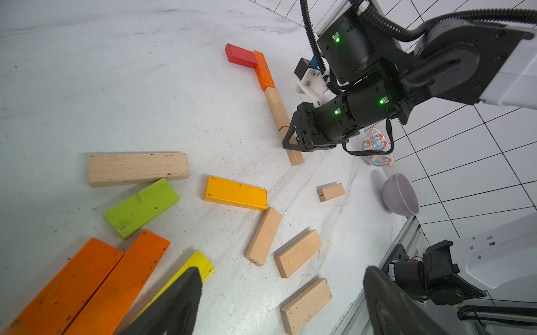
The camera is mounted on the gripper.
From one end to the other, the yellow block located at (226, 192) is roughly 9.1cm.
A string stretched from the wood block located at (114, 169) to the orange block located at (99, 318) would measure 12.0cm.
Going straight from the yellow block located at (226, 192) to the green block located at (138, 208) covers 9.6cm.
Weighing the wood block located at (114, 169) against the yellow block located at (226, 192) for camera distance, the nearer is the wood block.
